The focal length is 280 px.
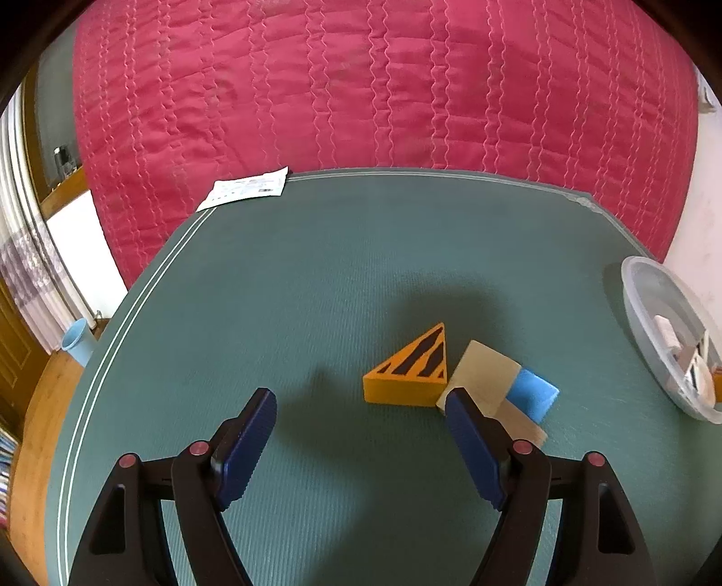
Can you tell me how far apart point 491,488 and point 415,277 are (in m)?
0.186

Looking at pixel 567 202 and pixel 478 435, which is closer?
pixel 478 435

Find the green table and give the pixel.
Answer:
(316, 280)

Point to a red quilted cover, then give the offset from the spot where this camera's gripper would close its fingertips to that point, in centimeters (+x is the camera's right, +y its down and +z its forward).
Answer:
(384,90), offset (3.5, -40.5, 21.3)

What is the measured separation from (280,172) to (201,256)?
23.7cm

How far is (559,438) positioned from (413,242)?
216mm

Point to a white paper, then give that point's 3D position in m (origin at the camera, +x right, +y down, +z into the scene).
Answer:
[246, 189], at (-0.186, -0.203, 0.385)

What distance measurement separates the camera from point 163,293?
0.232 m

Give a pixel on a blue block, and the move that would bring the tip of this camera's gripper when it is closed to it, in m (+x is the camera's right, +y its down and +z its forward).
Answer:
(533, 395), offset (0.098, 0.011, 0.004)

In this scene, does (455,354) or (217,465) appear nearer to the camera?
(217,465)

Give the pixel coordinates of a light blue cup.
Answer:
(79, 343)

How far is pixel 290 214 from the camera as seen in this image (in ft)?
1.051

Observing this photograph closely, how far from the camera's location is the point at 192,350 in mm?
183

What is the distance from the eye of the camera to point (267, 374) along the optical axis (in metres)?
0.169

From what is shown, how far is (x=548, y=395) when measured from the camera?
0.131 metres

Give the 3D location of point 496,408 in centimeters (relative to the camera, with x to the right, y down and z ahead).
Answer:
(6.6, 4.6, 12.1)

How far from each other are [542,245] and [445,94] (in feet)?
1.014

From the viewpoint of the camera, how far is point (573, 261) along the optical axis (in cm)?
24.6

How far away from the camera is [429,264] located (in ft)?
0.790

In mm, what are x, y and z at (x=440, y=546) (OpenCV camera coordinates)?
(37, 110, 96)

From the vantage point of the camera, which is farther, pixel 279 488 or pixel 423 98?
pixel 423 98

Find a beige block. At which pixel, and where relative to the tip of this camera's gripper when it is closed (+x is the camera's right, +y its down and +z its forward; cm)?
(490,374), offset (6.3, -0.6, -0.6)

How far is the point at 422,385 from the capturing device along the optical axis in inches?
5.16
